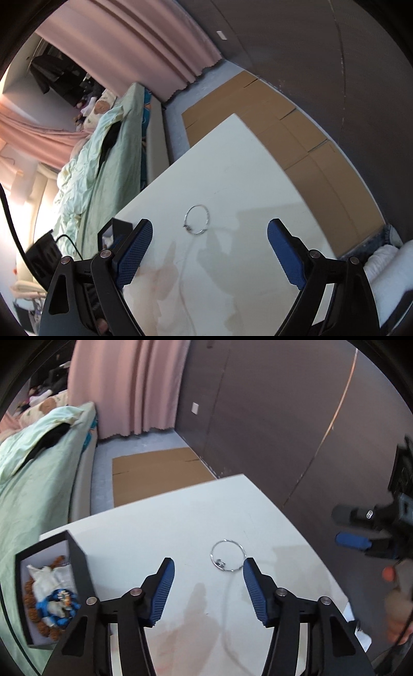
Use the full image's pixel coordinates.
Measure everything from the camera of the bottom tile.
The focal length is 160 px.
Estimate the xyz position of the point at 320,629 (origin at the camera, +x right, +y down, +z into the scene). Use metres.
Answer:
(0.051, 0.049, 0.045)

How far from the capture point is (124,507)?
22.9cm

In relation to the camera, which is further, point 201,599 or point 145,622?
point 201,599

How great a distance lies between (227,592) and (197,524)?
108 mm

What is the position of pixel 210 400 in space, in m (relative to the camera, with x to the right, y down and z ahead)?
(0.021, -0.804, 0.856)

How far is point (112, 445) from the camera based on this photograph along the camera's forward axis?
114.6 cm

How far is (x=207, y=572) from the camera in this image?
19.4 cm

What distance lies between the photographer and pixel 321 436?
15.67 inches

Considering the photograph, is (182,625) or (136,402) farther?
(136,402)

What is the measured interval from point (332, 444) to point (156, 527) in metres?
0.592

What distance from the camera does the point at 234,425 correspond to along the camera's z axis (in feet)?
2.525

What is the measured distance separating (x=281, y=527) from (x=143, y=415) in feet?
4.909

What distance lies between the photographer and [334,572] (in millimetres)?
465

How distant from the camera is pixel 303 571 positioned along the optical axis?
215mm

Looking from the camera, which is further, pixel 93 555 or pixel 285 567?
pixel 285 567

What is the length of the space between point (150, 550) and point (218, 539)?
0.322ft

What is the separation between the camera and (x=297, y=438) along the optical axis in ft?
1.607
